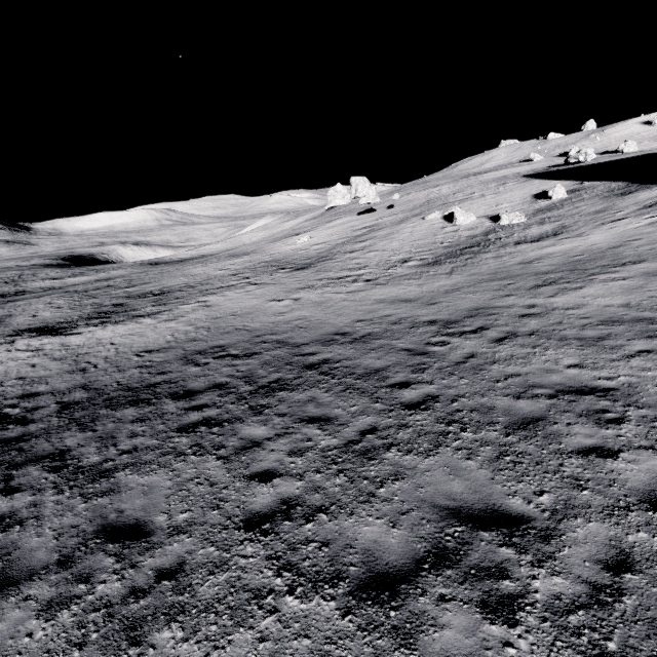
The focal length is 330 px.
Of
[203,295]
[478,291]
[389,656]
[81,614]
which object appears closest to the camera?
[389,656]

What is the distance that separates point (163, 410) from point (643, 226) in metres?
22.7

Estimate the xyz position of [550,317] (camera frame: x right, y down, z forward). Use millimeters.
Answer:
(7072, -343, 10453)

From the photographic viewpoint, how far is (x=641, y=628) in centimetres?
329

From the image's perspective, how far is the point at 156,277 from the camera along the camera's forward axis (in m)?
45.2

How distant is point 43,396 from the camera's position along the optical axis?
1236 cm

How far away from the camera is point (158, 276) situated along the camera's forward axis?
45.9 metres

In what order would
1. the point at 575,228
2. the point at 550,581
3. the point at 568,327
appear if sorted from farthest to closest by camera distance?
the point at 575,228 > the point at 568,327 > the point at 550,581

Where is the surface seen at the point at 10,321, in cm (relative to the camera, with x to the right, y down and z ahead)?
(-2862, -60, 2959)

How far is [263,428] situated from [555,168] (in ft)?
147

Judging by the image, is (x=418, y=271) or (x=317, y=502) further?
(x=418, y=271)

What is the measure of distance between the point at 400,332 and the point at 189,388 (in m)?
7.61

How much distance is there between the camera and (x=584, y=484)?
16.1ft

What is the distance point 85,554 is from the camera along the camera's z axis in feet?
17.4

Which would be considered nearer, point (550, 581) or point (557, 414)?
point (550, 581)

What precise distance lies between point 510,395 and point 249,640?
640 centimetres

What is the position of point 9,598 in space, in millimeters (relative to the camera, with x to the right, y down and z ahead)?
(-4639, 3937, 4781)

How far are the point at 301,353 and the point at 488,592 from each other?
892 cm

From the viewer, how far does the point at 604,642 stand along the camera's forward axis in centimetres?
326

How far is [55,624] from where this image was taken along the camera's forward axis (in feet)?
14.2

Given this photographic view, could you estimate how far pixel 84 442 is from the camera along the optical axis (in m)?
8.69

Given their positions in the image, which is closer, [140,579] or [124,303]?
[140,579]

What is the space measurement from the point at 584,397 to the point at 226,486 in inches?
291
